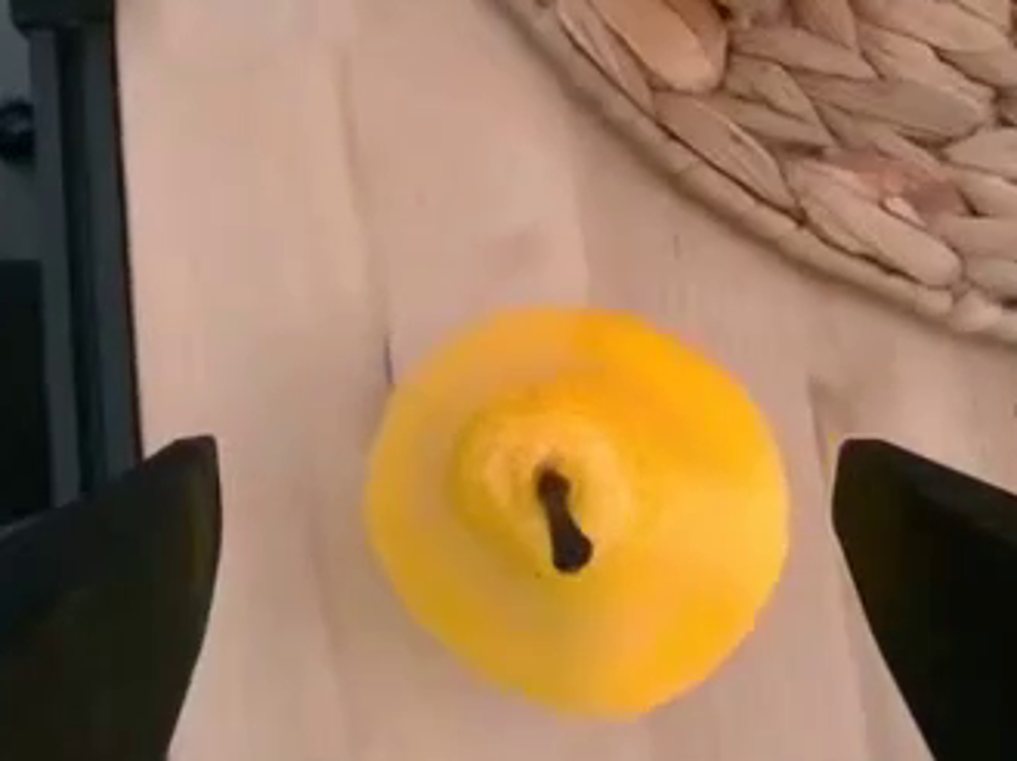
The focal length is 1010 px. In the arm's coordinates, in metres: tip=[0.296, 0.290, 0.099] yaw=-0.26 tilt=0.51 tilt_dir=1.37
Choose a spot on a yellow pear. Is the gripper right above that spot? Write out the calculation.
Yellow pear: pixel (576, 481)
Spot straight below the gripper: (539, 468)
Offset right in the image ≈ 0.004 m
Offset up in the image ≈ -0.001 m
Image right, in the arm's axes = (cos(yaw), sin(yaw)) = (cos(-0.26), sin(-0.26)) = (0.966, -0.257)
Image up, in the arm's axes = (-sin(yaw), cos(yaw)) = (0.257, 0.966)
Move = offset right * image right + offset up * image up = 0.004 * (0.966, -0.257) + (-0.001) * (0.257, 0.966) = (0.004, -0.002) m
Target = tip + move = (0.296, 0.290) + (0.004, -0.002) = (0.300, 0.288) m
Distance to move = sqrt(0.004^2 + (-0.002)^2) = 0.004 m
Lined up (within 0.02 m)? 0.004 < 0.02, so yes
